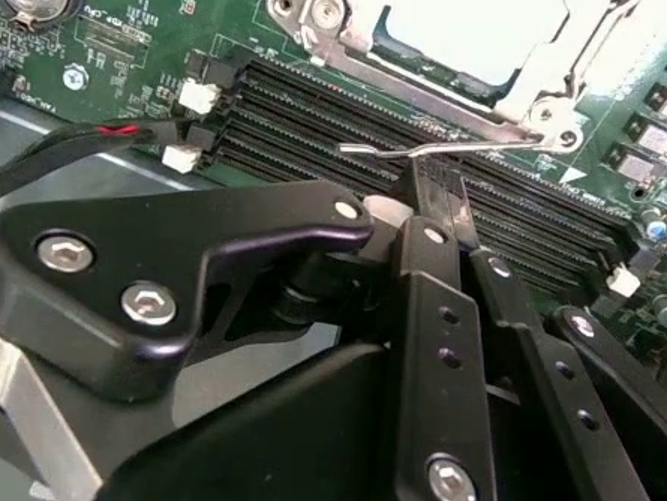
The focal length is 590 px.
Estimate the distance from the camera to the thin locking lever at column 373, row 150. In inches, please. -> 7.3 in
how far away is the lowered cpu cover at column 555, row 92 from the camera in this shot
In inches, please. -> 6.6 in
Which is nearer in depth, point column 471, row 459 or point column 296, row 308? -> point column 471, row 459
Point column 135, row 326 — depth? In inches, please. -> 2.8 in
Given point column 409, row 452 and point column 438, row 216, return the one farther from the camera. -> point column 438, row 216
Distance from camera to point column 29, row 173: does it exceed 2.3 in? True or false? -> true
